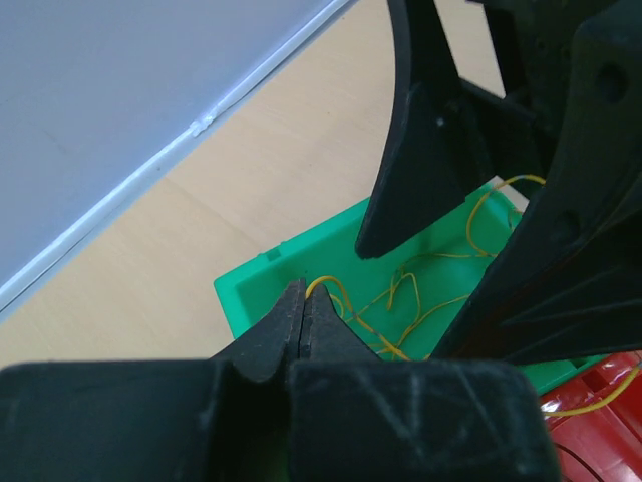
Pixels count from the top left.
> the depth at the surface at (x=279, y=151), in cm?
36 centimeters
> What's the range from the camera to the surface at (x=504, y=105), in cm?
14 centimeters
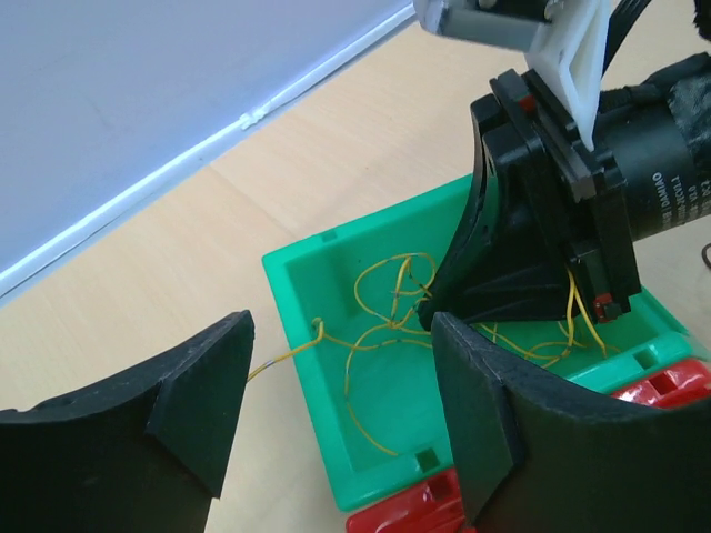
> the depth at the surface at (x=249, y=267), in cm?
31 centimeters
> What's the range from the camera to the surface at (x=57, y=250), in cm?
35 centimeters
